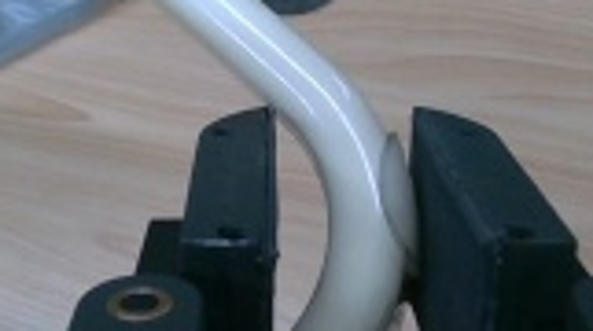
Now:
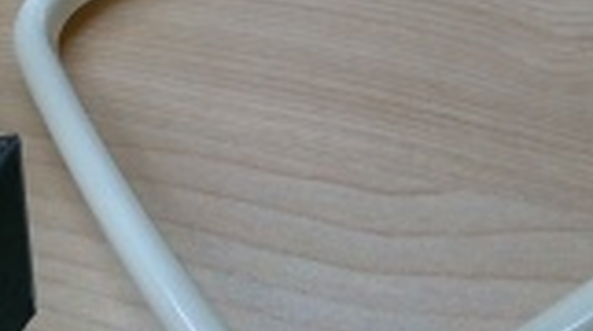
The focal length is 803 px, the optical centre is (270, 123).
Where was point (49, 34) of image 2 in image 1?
out of view
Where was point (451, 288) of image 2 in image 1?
out of view
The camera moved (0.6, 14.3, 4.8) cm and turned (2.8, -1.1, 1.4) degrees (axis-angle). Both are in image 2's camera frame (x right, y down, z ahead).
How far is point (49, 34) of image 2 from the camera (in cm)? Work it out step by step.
Match in image 1: out of view, so can't triangulate
Estimated depth ≈ 20.5 cm
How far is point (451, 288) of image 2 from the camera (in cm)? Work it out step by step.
Match in image 1: out of view, so can't triangulate
Estimated depth ≈ 15.2 cm
